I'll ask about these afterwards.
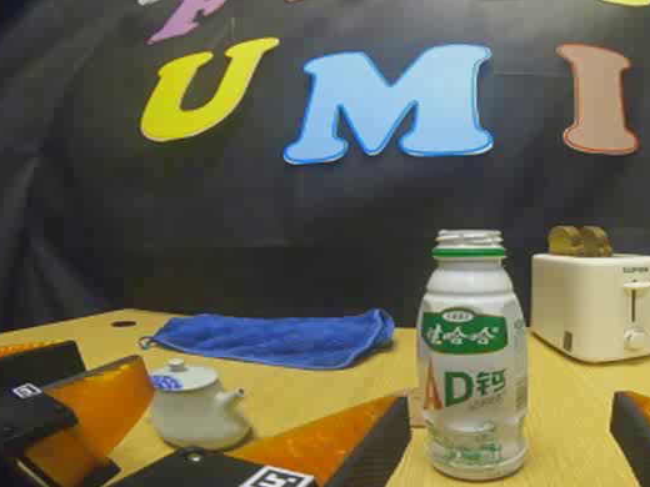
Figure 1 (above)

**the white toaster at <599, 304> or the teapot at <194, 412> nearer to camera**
teapot

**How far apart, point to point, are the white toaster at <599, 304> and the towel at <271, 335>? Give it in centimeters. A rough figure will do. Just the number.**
40

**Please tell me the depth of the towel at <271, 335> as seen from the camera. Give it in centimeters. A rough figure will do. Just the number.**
47

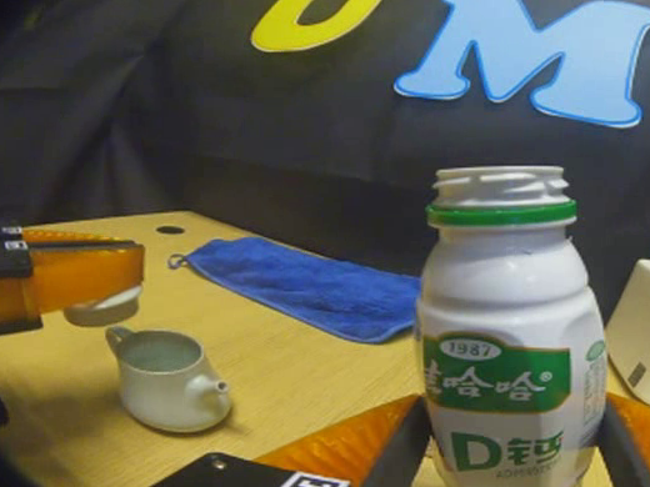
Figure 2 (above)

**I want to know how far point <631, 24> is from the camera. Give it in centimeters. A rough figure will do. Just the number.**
31

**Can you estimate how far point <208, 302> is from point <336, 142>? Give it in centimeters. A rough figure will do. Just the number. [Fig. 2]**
34

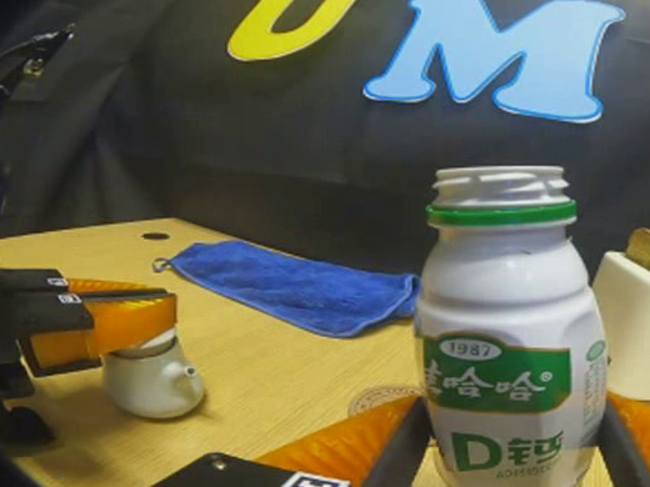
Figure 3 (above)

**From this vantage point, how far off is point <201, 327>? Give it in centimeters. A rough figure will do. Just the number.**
37

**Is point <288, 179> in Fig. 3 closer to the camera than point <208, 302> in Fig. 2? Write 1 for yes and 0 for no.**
0

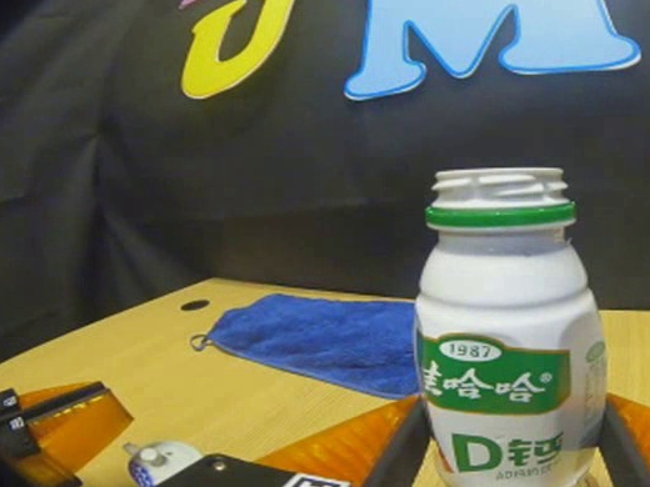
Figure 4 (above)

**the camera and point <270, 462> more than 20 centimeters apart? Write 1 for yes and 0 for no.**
0

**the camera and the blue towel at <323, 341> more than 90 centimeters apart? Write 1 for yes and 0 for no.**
0

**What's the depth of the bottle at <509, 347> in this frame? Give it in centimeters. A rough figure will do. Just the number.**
8

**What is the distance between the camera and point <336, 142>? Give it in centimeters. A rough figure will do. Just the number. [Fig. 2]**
59

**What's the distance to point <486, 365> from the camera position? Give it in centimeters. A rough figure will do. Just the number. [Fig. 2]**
9

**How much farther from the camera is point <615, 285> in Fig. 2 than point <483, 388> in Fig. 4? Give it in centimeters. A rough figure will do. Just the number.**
30

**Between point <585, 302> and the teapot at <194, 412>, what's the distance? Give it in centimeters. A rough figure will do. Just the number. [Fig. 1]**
39

